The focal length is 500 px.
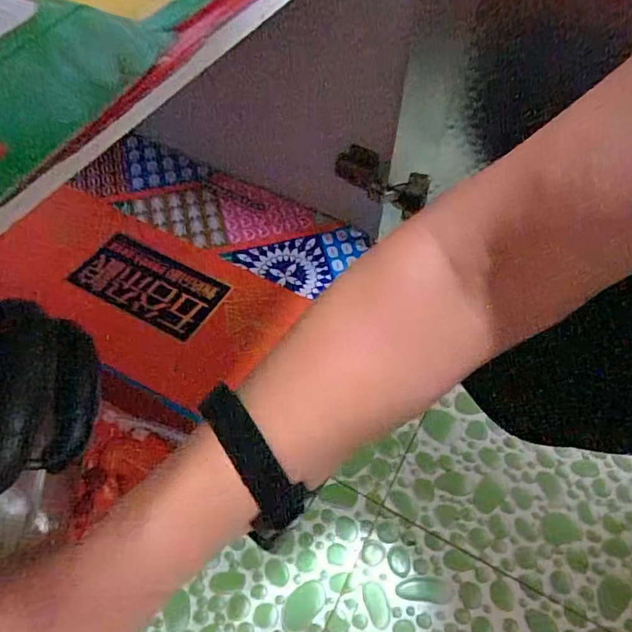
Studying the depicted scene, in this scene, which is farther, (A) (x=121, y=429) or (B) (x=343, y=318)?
(A) (x=121, y=429)

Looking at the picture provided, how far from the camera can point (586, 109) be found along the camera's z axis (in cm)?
23.1

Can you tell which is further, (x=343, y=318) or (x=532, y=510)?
(x=532, y=510)

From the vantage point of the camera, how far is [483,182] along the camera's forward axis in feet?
0.866

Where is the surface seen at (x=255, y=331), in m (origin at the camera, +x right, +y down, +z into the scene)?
(-0.061, 0.016, 0.523)

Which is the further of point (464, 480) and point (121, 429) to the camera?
point (464, 480)

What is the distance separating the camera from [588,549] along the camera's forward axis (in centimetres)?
52.3

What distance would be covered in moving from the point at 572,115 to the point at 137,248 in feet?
1.525

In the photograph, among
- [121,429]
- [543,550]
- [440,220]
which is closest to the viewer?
[440,220]

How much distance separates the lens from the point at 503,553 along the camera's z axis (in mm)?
522

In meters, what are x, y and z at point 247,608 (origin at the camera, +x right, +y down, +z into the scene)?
(-0.067, 0.287, 0.492)

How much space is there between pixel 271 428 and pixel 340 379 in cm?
4.4

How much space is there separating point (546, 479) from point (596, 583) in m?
0.110

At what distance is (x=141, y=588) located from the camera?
0.253 meters

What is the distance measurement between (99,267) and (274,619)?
0.403 m

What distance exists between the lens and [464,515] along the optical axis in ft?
1.775

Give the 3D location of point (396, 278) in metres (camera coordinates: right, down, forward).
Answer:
(0.046, -0.021, 0.281)

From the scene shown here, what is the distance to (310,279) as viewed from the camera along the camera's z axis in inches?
21.90

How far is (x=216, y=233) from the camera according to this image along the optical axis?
1.945 feet

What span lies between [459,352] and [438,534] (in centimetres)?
33.3

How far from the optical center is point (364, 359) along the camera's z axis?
10.54 inches

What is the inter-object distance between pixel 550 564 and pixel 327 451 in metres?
0.390

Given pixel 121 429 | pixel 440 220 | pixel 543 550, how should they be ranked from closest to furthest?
pixel 440 220, pixel 121 429, pixel 543 550
